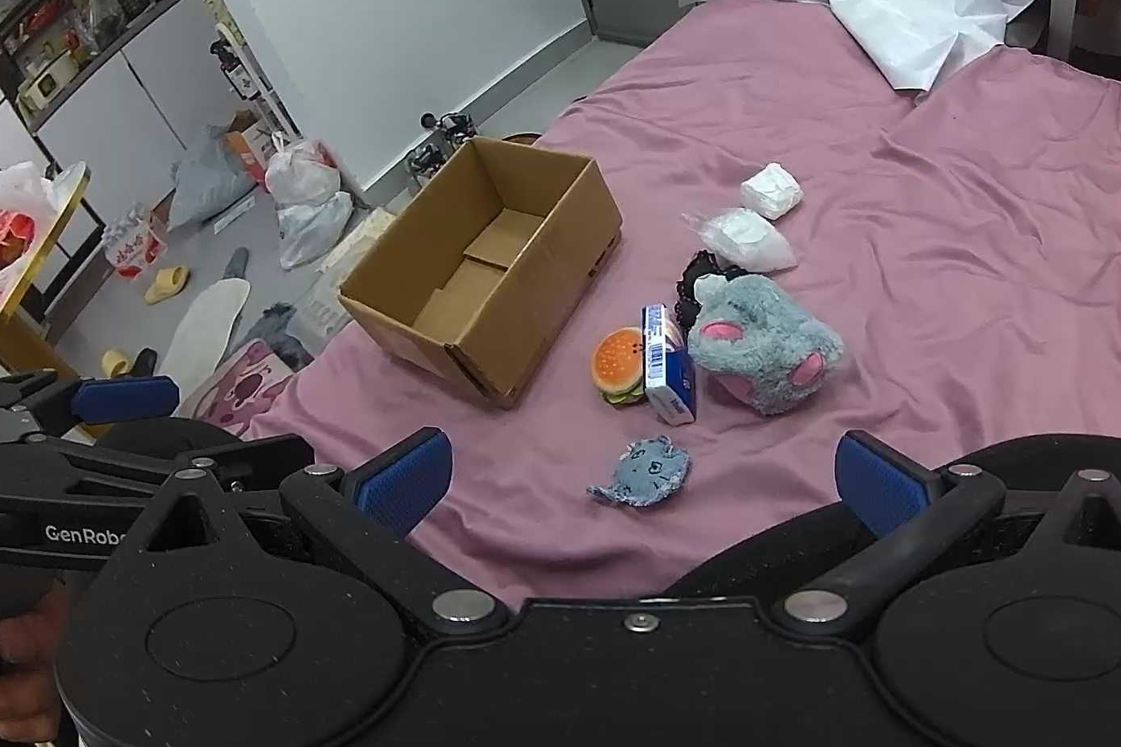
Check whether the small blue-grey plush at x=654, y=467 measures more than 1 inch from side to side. yes
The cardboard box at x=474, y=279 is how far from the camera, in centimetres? 55.7 centimetres
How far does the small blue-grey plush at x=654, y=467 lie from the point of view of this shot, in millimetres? 369 millimetres
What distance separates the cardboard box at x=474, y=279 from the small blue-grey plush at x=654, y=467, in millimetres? 279 millimetres
